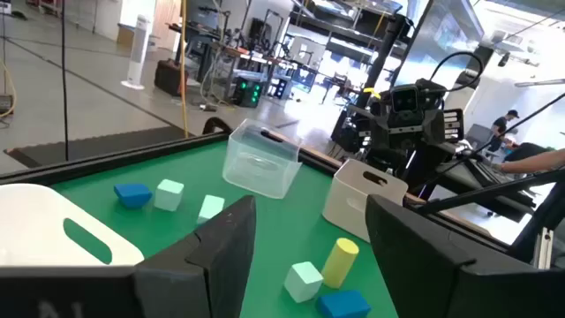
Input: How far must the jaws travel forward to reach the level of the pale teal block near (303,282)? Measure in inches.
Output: approximately 6in
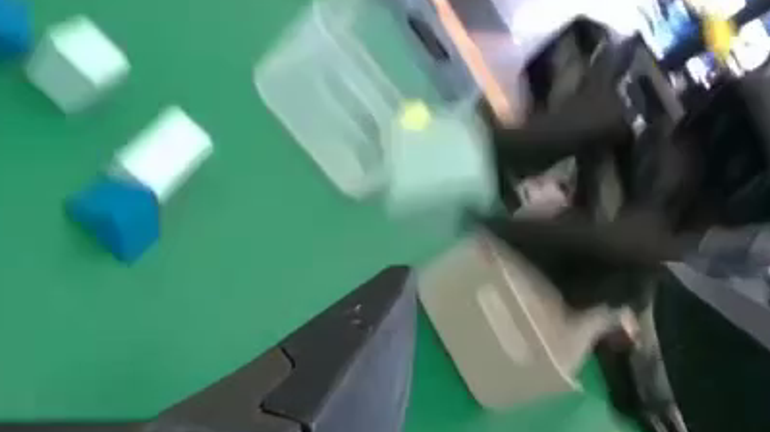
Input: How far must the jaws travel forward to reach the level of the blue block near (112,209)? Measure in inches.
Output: approximately 8in
